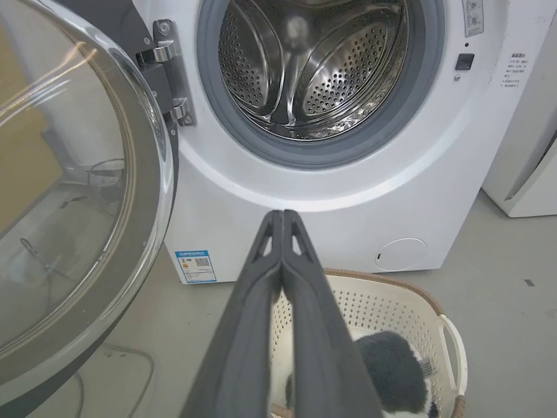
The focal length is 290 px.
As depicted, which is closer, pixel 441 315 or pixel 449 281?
pixel 441 315

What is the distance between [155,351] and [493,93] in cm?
75.3

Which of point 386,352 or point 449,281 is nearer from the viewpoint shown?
point 386,352

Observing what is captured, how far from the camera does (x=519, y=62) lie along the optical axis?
1.188 ft

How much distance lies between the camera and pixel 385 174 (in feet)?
1.634

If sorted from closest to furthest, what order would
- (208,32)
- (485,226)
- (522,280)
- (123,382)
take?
(208,32)
(123,382)
(522,280)
(485,226)

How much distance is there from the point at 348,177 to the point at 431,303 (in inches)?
9.80

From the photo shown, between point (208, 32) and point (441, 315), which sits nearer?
point (208, 32)

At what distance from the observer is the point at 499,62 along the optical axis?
36.3cm

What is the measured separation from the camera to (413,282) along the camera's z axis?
0.666 m

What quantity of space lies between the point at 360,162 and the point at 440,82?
0.552 feet

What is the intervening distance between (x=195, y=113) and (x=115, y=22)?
0.524 ft

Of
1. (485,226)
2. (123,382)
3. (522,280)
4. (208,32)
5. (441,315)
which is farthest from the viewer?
(485,226)

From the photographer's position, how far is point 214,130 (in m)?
0.445

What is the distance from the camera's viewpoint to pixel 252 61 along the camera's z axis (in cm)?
70.9

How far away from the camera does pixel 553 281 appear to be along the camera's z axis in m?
0.634

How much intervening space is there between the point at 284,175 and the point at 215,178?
0.118 meters

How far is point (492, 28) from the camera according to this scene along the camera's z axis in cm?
34.6

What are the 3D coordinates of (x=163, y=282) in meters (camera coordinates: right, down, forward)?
(-0.286, 0.182, 0.715)

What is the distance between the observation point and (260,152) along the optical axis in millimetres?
472

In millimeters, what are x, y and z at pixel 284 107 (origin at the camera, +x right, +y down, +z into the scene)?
(15, -289, 796)

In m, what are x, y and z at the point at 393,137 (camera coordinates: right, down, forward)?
(0.190, -0.119, 0.459)

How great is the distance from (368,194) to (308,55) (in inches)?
16.27
